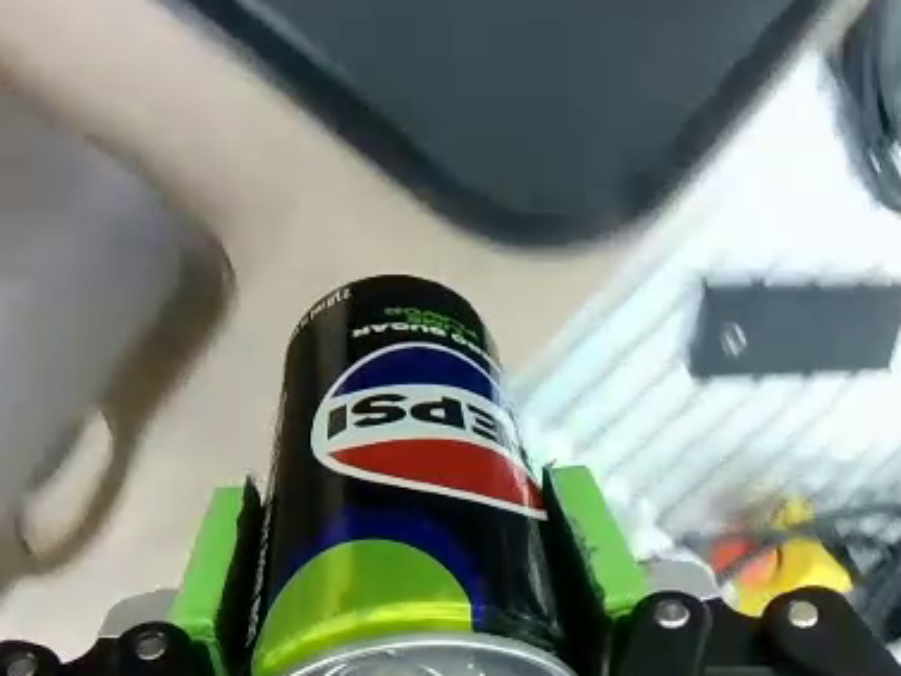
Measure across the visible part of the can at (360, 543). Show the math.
True span: about 4.3 cm
Endpoints: (261, 543), (543, 543)
Span in the image = 543 - 261 = 282 px
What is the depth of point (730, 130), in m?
0.289
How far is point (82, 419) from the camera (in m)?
0.347
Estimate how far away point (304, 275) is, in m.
0.320
